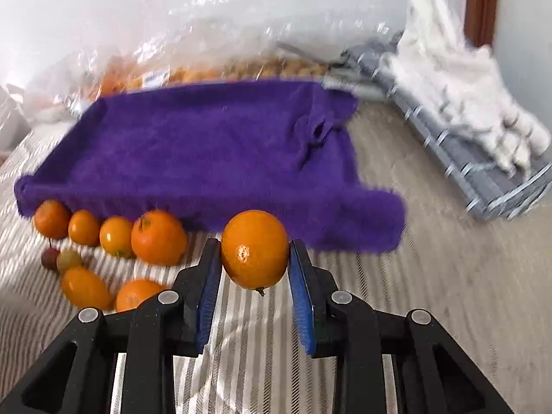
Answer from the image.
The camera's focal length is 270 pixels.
gripper opening for the orange (cm) ... 2.9
the small red fruit vs the orange closest ... orange
line length the small red fruit located at x=49, y=257 to the orange located at x=255, y=249 (cm) ... 19.5
the purple towel depth estimate (cm) ... 27.2
